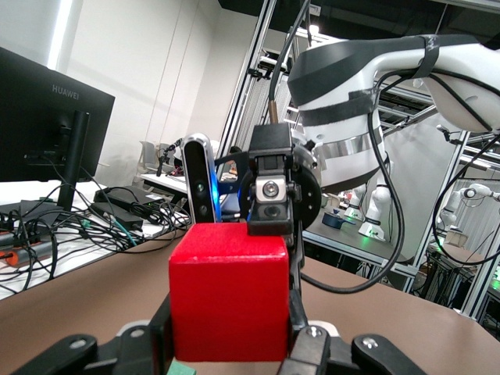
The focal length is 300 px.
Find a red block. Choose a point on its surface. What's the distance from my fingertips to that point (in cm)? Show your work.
Where the fingertips would meet: at (233, 305), depth ≈ 16.4 cm
Red block: at (228, 273), depth ≈ 11.5 cm
Ahead = object depth - fingertip depth = 11.5 - 16.4 = -4.9 cm
Right of the fingertips ≈ 0.1 cm
Down from the fingertips ≈ -3.1 cm
Total distance = √(ahead² + right² + down²) = √((-4.9)² + 0.1² + (-3.1)²) = 5.8 cm
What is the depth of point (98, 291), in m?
0.63
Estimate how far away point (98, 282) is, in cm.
66.8
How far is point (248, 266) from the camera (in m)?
0.12
